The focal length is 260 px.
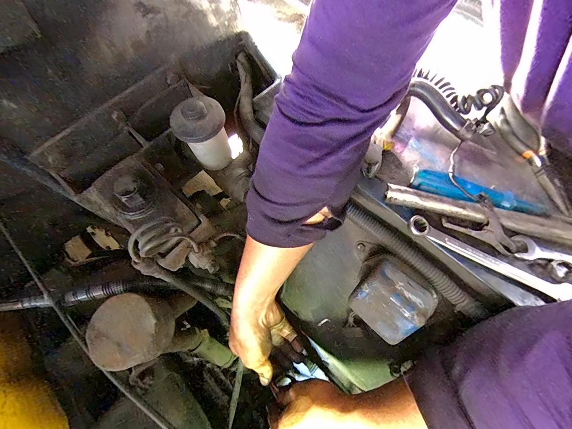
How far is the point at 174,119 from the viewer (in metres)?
0.273

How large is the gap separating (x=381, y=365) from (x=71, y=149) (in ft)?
1.585

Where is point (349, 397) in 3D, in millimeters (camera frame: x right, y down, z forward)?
(67, 194, 279)

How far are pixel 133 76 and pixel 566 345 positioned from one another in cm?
48.9

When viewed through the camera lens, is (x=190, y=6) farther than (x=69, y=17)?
Yes

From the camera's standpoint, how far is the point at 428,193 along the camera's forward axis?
0.908 feet

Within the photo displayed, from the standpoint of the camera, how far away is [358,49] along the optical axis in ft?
0.617

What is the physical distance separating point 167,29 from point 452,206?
387 mm

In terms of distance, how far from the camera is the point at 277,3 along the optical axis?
2012mm

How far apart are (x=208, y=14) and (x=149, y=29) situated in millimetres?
82

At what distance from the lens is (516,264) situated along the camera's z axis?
10.57 inches

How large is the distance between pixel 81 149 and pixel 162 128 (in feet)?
0.337

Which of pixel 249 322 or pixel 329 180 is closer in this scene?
pixel 329 180

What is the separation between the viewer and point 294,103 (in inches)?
9.23

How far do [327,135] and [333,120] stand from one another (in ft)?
0.043

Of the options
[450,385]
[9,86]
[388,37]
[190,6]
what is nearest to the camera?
[388,37]

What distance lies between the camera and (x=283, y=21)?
82.89 inches

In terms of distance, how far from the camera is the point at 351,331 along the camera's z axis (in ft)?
1.180

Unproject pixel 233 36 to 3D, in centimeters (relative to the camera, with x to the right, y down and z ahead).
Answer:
(-7.8, -26.6, 39.5)

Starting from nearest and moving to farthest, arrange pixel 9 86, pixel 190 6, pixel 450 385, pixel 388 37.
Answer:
pixel 388 37, pixel 450 385, pixel 9 86, pixel 190 6

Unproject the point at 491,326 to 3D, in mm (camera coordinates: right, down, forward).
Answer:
(186, 101, 238)

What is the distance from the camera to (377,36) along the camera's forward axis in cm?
18.0

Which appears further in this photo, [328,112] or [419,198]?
[419,198]
